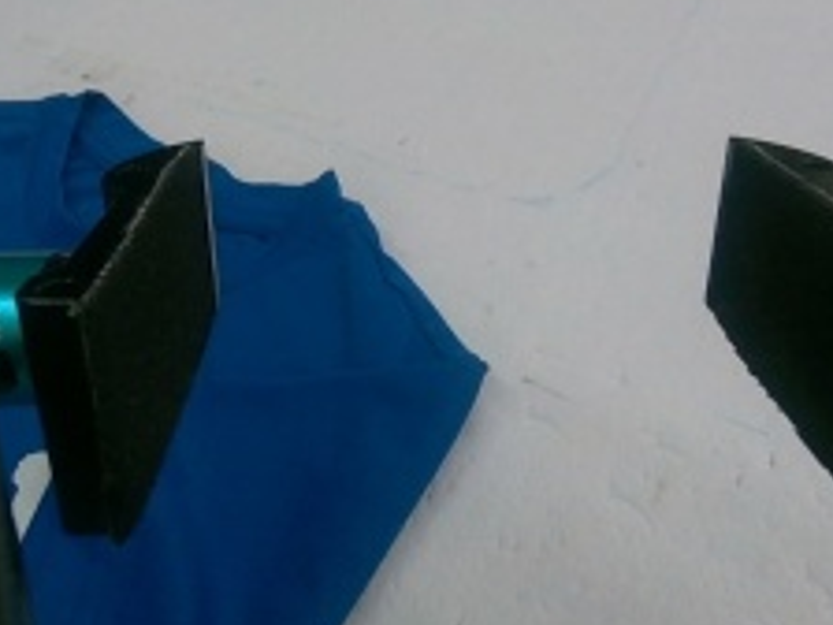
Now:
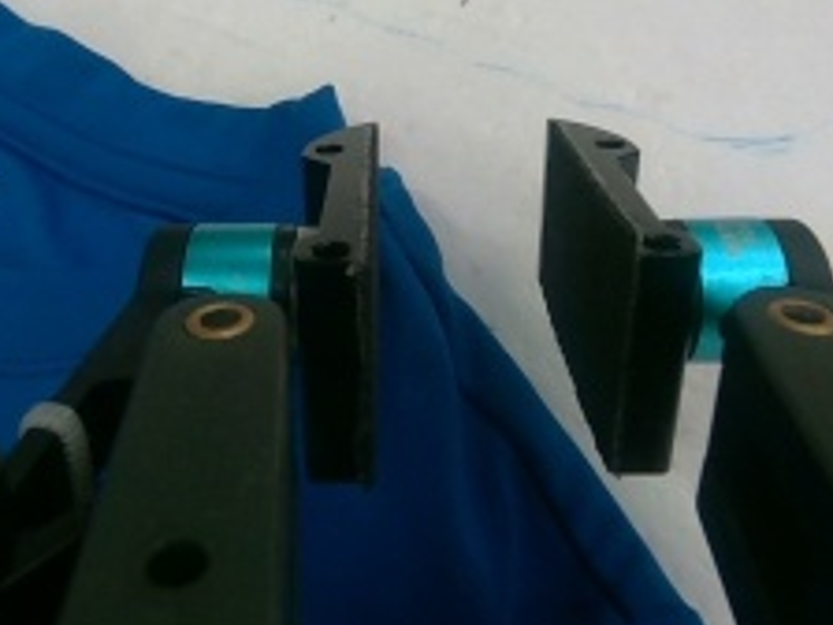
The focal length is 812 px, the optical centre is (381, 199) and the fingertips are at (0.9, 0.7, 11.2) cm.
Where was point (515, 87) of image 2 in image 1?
[425, 182]
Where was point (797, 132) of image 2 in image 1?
[557, 193]
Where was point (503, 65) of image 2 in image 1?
[419, 171]
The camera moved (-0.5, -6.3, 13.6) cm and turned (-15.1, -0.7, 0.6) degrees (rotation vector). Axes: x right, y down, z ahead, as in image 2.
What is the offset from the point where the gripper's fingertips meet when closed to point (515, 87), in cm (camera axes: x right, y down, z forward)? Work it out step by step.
Same point in image 1: (425, 182)
Lens distortion: small
Without the rotation = (425, 182) rotated by (15.1, 0.7, -0.6) degrees = (436, -39)
Disparity in y = -39 - 87 = -126 px
Pixels from centre = -39 - 199 = -238 px
Depth = (focal length * move down - pixels from centre * move ahead) / disparity = (812 * (-6.3) - (-238) * 13.6) / (-126) = (-5115.6 - (-3236.8)) / (-126) = -1878.8 / (-126) = 14.9 cm
Right of the camera = (x - centre x) * depth / focal length = (515 - 381) * 14.9 / 812 = 2.5 cm
Down from the camera = (y - centre y) * depth / focal length = (87 - 199) * 14.9 / 812 = -2.1 cm
Offset = (right, down, depth) - fingertips = (2.5, -2.1, 14.9) - (0.9, 0.7, 11.2) = (1.6, -2.8, 3.7) cm
Between the fingers? no
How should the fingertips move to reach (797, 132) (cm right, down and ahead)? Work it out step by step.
Same point in image 1: (557, 193)
Lens distortion: small
Without the rotation = (557, 193) rotated by (15.1, 0.7, -0.6) degrees = (573, -29)
Disparity in x = 573 - 797 = -224 px
Pixels from centre = 573 - 381 = 192 px
Depth = (focal length * move right - pixels from centre * move ahead) / disparity = (812 * (-0.5) - 192 * 13.6) / (-224) = (-406 - 2611.2) / (-224) = -3017.2 / (-224) = 13.5 cm
Right of the camera = (x - centre x) * depth / focal length = (797 - 381) * 13.5 / 812 = 6.9 cm
Down from the camera = (y - centre y) * depth / focal length = (132 - 199) * 13.5 / 812 = -1.1 cm
Offset = (right, down, depth) - fingertips = (6.9, -1.1, 13.5) - (0.9, 0.7, 11.2) = (6.0, -1.8, 2.3) cm
Between the fingers? no
